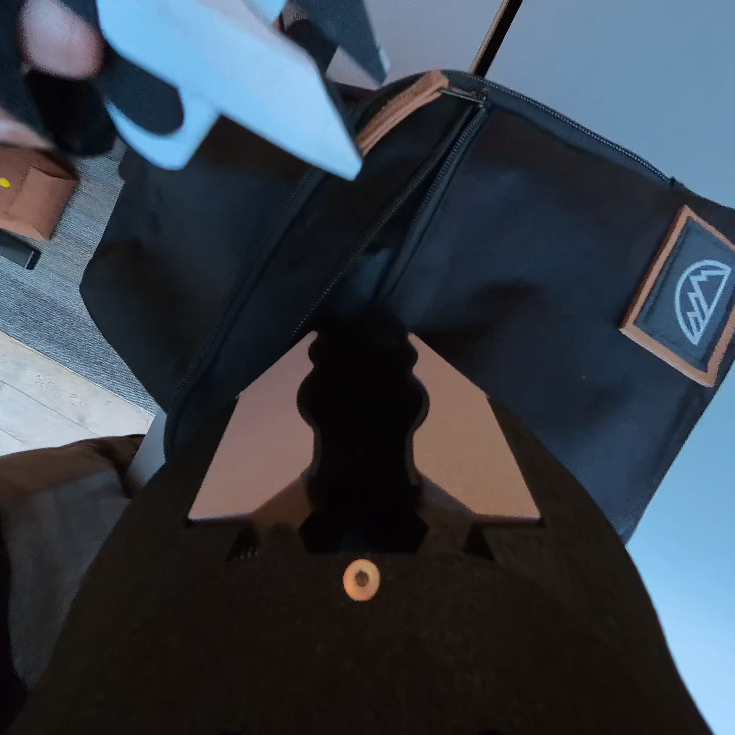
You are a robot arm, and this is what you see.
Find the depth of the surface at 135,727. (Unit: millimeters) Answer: 37 mm
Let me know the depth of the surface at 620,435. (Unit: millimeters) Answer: 128 mm
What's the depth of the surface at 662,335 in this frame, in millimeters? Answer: 126 mm
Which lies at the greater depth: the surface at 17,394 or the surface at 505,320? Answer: the surface at 17,394
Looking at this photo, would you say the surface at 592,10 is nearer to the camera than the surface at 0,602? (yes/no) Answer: no
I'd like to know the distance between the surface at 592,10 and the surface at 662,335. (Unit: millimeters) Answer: 471 mm
